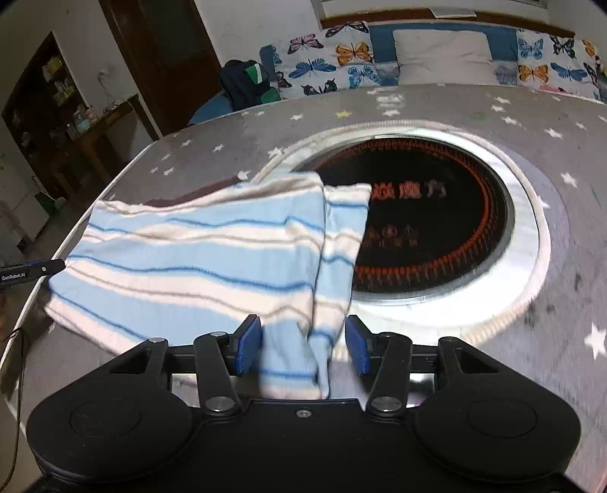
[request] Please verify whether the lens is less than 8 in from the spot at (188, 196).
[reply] no
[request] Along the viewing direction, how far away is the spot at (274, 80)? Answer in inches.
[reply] 58 in
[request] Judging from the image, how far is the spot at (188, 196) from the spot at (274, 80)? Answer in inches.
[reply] 58 in
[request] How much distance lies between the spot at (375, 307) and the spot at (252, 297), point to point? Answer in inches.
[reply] 3 in
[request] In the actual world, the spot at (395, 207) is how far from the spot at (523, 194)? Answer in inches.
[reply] 5 in
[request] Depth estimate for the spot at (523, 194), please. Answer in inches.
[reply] 8 in
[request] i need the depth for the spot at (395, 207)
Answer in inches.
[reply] 9 in
